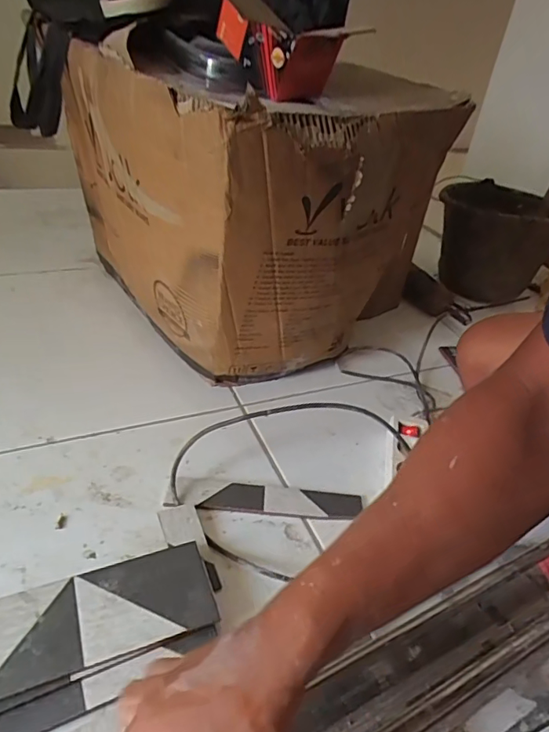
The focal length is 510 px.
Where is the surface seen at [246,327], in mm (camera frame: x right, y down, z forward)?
(-39, -53, 721)

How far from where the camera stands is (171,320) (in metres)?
0.804

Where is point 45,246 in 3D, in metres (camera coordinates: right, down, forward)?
(-0.526, -0.275, 1.178)

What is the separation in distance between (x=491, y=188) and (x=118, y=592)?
121.7 cm

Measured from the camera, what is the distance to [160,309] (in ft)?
2.705

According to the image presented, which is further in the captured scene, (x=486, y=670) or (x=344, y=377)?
(x=344, y=377)

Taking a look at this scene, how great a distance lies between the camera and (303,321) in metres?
0.749

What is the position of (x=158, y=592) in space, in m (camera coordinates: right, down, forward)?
(-0.114, 0.223, 0.506)

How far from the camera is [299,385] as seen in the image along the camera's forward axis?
0.849m

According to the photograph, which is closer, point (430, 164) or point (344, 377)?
point (430, 164)

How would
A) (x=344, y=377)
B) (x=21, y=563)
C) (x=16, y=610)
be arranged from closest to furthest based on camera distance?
(x=16, y=610) → (x=21, y=563) → (x=344, y=377)

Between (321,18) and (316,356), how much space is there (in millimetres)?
470

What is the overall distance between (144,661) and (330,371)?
0.538 meters

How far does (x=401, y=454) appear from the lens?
701 mm

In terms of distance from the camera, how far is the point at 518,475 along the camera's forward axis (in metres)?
0.325

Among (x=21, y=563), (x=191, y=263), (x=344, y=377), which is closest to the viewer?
(x=21, y=563)

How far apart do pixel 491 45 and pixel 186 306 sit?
89.1cm

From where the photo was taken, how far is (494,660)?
0.441 meters

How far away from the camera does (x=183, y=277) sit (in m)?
0.689

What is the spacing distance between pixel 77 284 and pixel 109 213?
195 millimetres

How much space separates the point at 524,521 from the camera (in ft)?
1.065

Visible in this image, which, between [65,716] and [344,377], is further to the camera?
[344,377]

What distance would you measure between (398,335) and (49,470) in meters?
0.721
